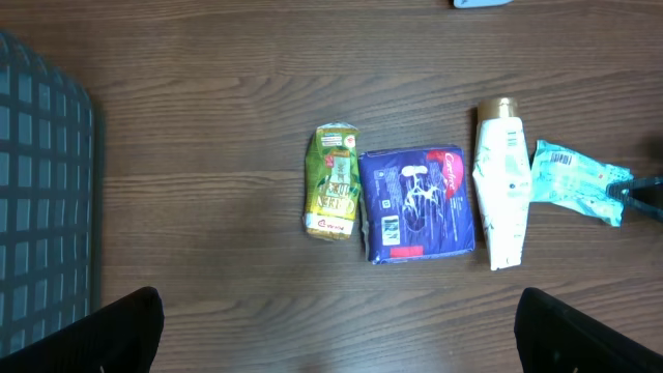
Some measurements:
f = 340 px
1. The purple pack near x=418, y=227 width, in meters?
0.120m
